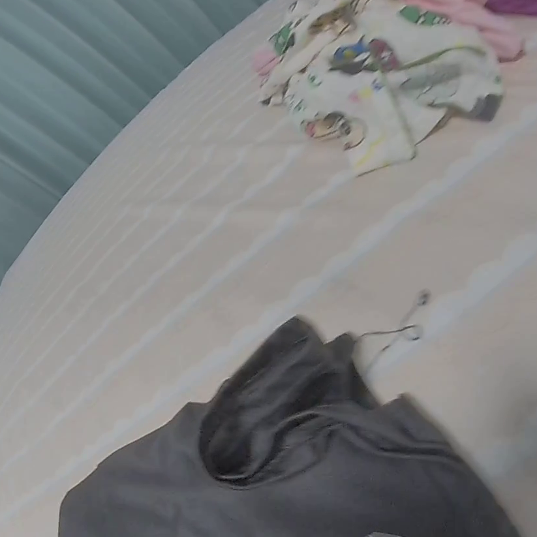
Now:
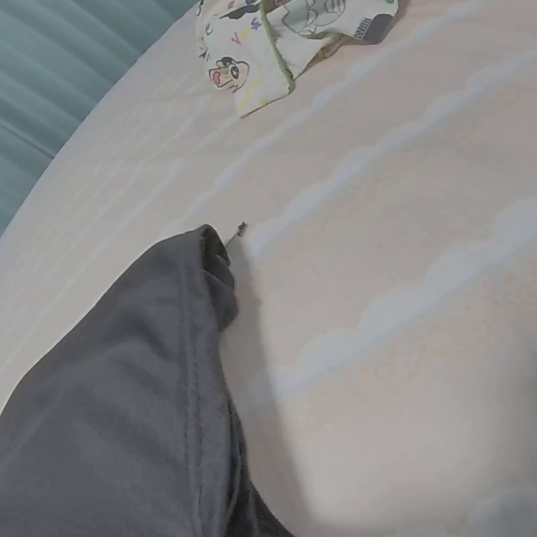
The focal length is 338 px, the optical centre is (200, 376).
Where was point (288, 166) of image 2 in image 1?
[450, 239]
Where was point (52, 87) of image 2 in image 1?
[58, 124]
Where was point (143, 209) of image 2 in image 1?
[251, 261]
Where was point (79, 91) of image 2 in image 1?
[84, 132]
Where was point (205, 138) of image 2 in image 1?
[317, 191]
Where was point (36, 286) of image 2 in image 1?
[87, 335]
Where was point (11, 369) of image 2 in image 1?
[69, 429]
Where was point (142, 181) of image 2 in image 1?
[234, 230]
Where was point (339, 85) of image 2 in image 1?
[471, 159]
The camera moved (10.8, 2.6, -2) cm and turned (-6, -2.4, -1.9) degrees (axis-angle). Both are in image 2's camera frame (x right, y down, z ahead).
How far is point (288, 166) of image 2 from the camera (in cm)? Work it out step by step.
Same point in image 1: (450, 239)
Lens distortion: too large to triangulate
Depth ≈ 16.9 cm
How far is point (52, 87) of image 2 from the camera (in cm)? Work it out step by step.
Same point in image 1: (58, 124)
Lens distortion: too large to triangulate
Depth ≈ 106.3 cm
